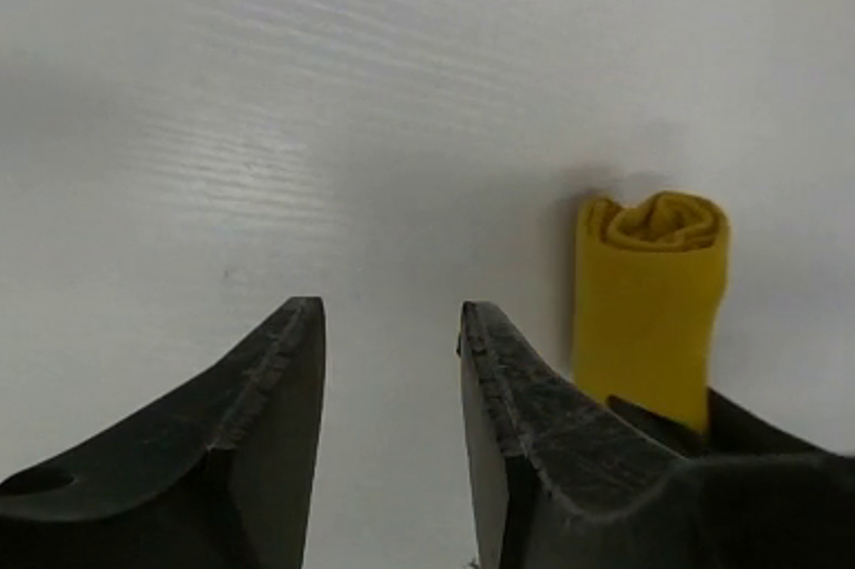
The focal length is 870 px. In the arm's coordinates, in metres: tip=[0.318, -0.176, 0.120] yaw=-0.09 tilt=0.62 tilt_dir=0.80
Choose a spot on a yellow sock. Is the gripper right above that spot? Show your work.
Yellow sock: at (652, 262)
Where the gripper would land: (240, 133)
Offset right in the image ≈ 0.113 m
Offset up in the image ≈ -0.045 m
Image right, in the arm's axes = (cos(yaw), sin(yaw)) = (cos(-0.09), sin(-0.09)) = (0.996, -0.090)
Image up, in the arm's axes = (-sin(yaw), cos(yaw)) = (0.090, 0.996)
Move = offset right * image right + offset up * image up = 0.113 * (0.996, -0.090) + (-0.045) * (0.090, 0.996) = (0.108, -0.055) m
Goal = tip + move = (0.318, -0.176) + (0.108, -0.055) = (0.426, -0.231) m
Distance to move = sqrt(0.108^2 + (-0.055)^2) = 0.121 m
Lined up (within 0.02 m)? 0.121 >= 0.02, so no
